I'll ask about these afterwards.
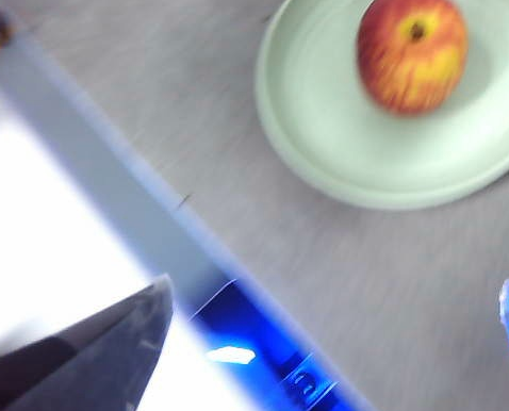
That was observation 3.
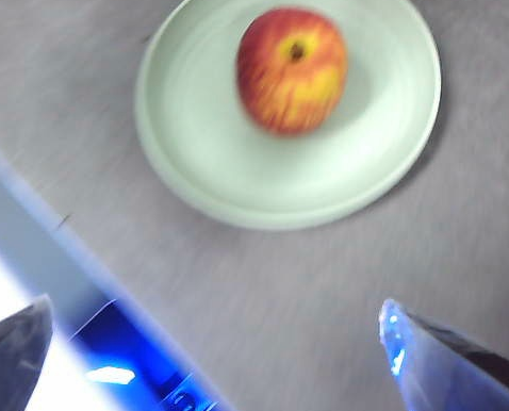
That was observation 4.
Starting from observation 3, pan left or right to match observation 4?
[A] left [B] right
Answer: B
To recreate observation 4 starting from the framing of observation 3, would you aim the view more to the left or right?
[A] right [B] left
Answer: A
